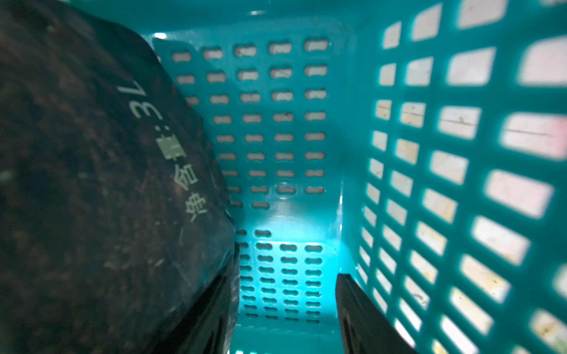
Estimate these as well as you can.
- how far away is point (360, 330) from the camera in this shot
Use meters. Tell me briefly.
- Around 0.071 m.
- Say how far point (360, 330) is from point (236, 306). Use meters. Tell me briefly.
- Roughly 0.076 m in a straight line.
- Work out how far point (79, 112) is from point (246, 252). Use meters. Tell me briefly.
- 0.107 m or so.
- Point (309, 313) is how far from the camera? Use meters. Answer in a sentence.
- I'd say 0.146 m.
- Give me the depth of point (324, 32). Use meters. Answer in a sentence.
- I'd say 0.084 m.
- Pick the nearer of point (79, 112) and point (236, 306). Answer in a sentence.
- It looks like point (79, 112) is nearer.
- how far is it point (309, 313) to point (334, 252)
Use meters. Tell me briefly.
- Roughly 0.056 m in a straight line.
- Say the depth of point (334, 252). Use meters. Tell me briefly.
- 0.124 m.
